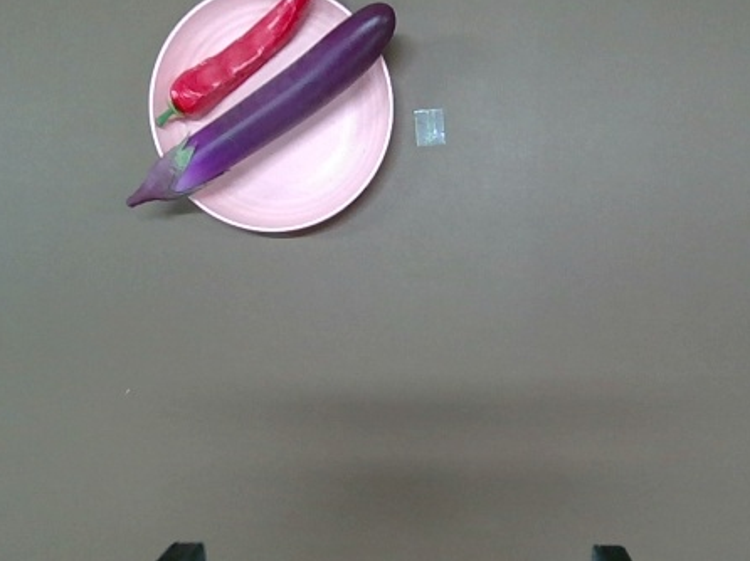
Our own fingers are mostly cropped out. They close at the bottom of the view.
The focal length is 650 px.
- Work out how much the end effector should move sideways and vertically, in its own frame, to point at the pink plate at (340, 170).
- 7.6 centimetres left / 14.8 centimetres up.
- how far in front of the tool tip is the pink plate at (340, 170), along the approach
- 39.5 centimetres.
